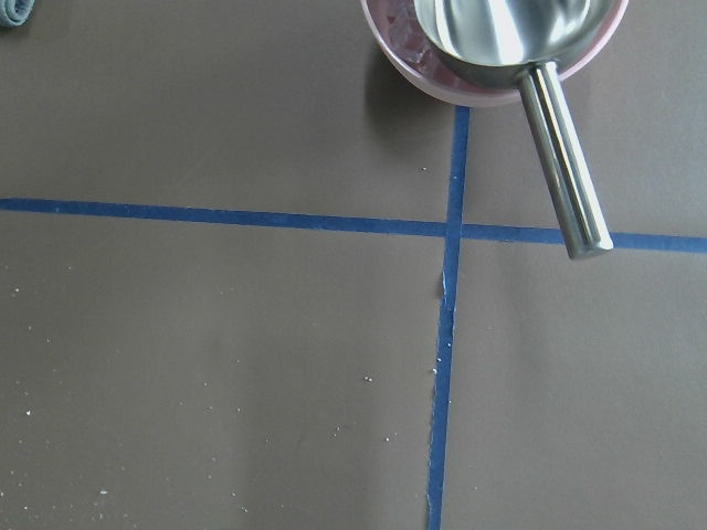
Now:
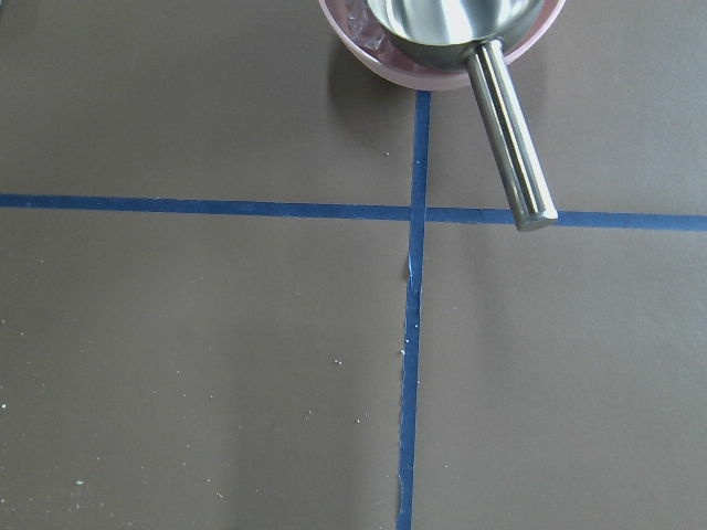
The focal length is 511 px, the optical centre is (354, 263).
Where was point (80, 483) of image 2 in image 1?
[103, 492]
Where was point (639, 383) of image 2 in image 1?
[676, 410]
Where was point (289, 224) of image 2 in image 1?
[322, 237]
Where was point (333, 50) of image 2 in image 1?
[371, 60]
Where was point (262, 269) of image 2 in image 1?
[293, 283]
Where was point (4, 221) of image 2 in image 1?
[32, 226]
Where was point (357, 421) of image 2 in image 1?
[386, 439]
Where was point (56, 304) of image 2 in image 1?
[83, 311]
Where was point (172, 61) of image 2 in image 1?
[206, 67]
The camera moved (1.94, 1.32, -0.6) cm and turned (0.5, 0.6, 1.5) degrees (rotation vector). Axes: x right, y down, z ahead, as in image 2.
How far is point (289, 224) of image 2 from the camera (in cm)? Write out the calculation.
In image 1: (322, 237)
Lens distortion: small
Without the rotation = (322, 237) rotated by (-0.5, -0.6, -1.5) degrees = (316, 242)
Disparity in x = 316 - 289 = 27 px
Pixels from centre = 316 - 354 = -38 px
Depth = (focal length * move right - pixels from centre * move ahead) / disparity = (511 * 1.94 - (-38) * (-0.6)) / 27 = (991.34 - 22.8) / 27 = 968.54 / 27 = 35.9 cm
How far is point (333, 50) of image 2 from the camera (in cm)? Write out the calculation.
In image 1: (371, 60)
Lens distortion: small
Without the rotation = (371, 60) rotated by (-0.5, -0.6, -1.5) degrees = (360, 65)
Disparity in x = 360 - 333 = 27 px
Pixels from centre = 360 - 354 = 6 px
Depth = (focal length * move right - pixels from centre * move ahead) / disparity = (511 * 1.94 - 6 * (-0.6)) / 27 = (991.34 - (-3.6)) / 27 = 994.94 / 27 = 36.8 cm
